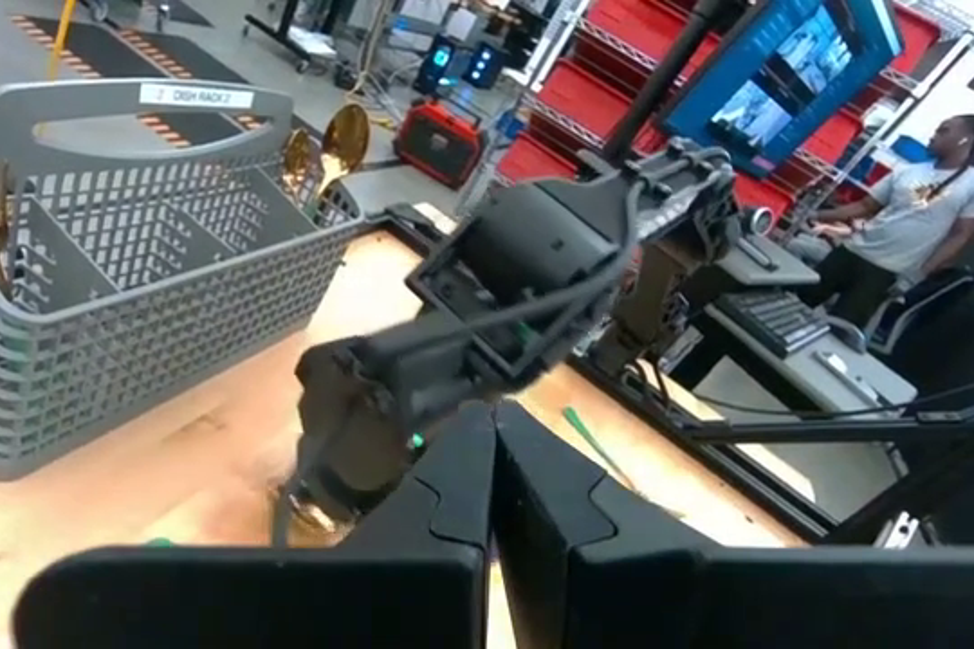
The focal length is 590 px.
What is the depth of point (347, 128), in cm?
51.4
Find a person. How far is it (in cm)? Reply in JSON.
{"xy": [918, 181], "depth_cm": 306.7}
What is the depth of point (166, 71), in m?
2.93
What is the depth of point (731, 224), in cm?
46.0
